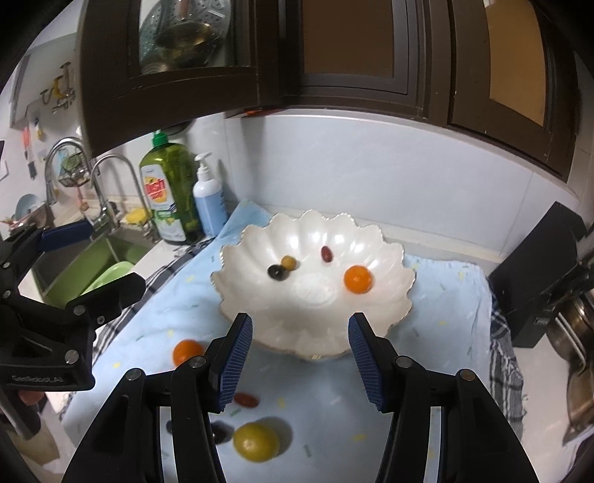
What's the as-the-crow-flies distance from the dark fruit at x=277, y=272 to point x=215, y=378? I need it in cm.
approximately 28.9 centimetres
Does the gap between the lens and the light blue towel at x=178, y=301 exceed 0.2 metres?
yes
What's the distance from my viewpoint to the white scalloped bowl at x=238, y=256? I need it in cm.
approximately 35.6 centimetres
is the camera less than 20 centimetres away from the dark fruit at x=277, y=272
no
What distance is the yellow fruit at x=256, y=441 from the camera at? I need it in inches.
approximately 6.2 inches
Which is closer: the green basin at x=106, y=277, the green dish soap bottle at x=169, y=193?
the green dish soap bottle
